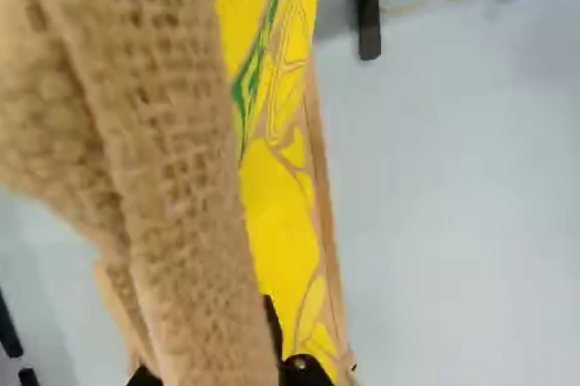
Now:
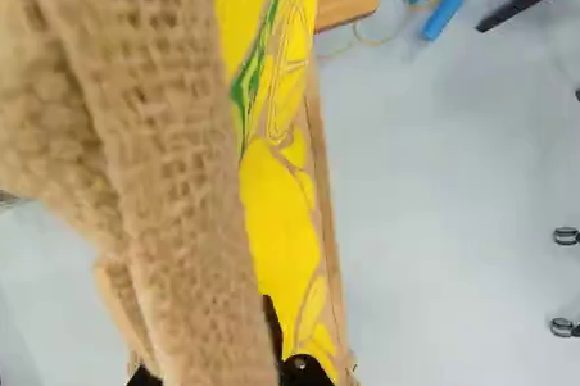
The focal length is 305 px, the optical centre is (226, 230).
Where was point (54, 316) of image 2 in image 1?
[86, 282]
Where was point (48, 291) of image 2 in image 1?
[81, 256]
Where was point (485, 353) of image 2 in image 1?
[542, 333]
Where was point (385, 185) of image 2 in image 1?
[454, 151]
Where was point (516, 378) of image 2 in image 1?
[570, 360]
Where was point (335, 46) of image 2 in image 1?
[412, 0]
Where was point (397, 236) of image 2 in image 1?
[462, 206]
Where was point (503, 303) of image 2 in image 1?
[565, 281]
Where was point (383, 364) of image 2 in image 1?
[434, 343]
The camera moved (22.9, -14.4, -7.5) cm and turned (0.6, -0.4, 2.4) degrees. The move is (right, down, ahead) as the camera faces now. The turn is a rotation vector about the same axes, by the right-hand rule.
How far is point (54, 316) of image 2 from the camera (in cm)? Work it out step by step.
Same point in image 1: (86, 282)
Lens distortion: small
Corrected for the turn = (86, 282) rotated by (-0.6, 0.4, -2.4) degrees = (91, 291)
Parallax in x = 91 - 54 = 37 px
Pixels from centre = 91 - 226 = -135 px
Depth = (focal length * move right - pixels from centre * move ahead) / parallax = (305 * 22.9 - (-135) * (-7.5)) / 37 = (6984.5 - 1012.5) / 37 = 5972 / 37 = 161.4 cm
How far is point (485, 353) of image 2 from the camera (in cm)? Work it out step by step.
Same point in image 1: (542, 333)
Lens distortion: too large to triangulate
Depth by eye ~ 130.1 cm
